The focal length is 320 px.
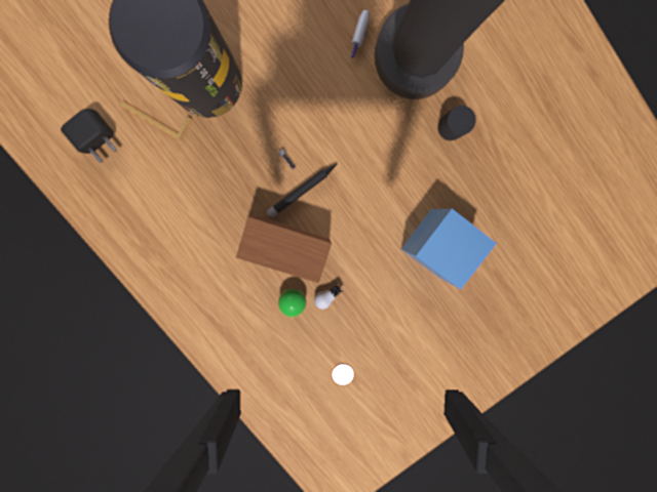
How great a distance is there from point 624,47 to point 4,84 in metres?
1.60

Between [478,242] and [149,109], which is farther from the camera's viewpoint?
[149,109]

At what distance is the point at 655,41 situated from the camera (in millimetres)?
1081

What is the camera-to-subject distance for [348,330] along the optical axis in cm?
37.8

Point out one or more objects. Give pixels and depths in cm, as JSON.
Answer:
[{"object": "cube", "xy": [449, 246], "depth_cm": 31.4}, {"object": "block", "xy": [283, 248], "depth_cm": 31.1}, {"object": "bulb", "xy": [326, 296], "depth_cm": 35.6}, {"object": "bolt", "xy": [286, 159], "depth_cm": 35.0}, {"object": "ball", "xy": [292, 302], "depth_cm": 34.1}, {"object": "cap", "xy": [457, 123], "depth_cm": 33.0}]

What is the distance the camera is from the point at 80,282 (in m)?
1.10

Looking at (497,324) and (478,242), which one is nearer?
(478,242)

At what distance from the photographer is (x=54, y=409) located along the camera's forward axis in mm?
1141

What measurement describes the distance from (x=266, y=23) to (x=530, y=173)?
13.05 inches

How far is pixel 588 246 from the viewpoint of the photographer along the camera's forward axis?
378mm

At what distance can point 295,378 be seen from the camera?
0.38 metres

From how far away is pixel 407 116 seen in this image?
355 millimetres

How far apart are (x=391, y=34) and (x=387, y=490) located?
1.45 metres

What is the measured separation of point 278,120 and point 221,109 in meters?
0.06

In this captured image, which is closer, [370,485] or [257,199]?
[257,199]

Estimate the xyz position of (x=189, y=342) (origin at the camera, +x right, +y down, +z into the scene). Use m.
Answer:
(-0.160, 0.112, 0.373)

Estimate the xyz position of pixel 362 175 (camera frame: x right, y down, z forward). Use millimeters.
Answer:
(38, -78, 360)

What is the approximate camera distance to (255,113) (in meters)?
0.35
